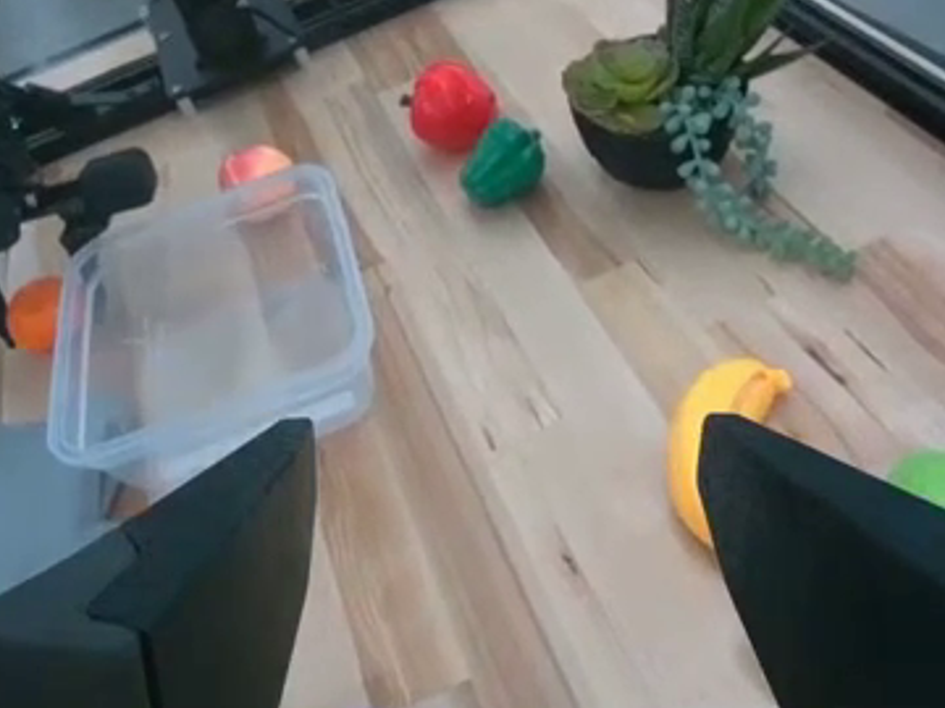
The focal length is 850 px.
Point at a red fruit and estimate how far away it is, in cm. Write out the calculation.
Pixel: (452, 103)
Opposite edges: (419, 138), (478, 78)
Size in pixels = sqrt((478 - 419)^2 + (138 - 78)^2) = 84 px
Physical size: about 5.6 cm
Distance = focal length * physical size / size in pixels = 850 * 5.6 / 84 = 56.7 cm
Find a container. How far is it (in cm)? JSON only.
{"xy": [211, 313], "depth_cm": 54.7}
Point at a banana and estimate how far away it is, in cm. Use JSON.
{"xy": [736, 386], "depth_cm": 37.9}
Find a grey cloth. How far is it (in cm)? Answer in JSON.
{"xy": [19, 510], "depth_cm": 44.8}
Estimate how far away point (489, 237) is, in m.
0.53
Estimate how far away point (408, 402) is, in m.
0.46
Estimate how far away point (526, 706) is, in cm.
34.0
